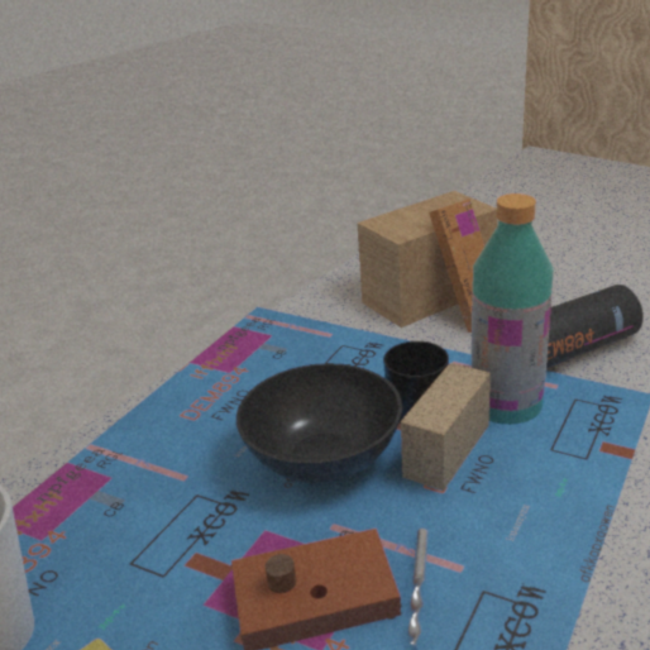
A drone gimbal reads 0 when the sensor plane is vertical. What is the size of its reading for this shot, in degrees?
30
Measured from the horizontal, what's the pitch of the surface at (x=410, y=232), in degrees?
1
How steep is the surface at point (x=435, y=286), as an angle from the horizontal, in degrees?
90
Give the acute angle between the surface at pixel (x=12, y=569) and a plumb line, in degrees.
7
